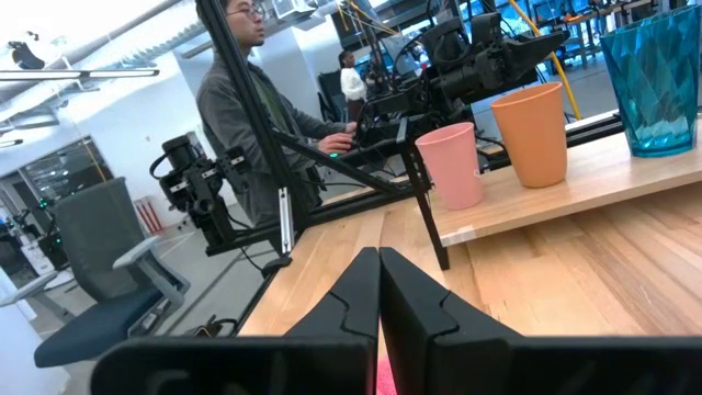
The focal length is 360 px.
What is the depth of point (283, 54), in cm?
464.1
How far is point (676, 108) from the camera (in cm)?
40.4
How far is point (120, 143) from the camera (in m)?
4.159
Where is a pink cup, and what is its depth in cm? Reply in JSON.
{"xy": [446, 144], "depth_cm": 46.5}
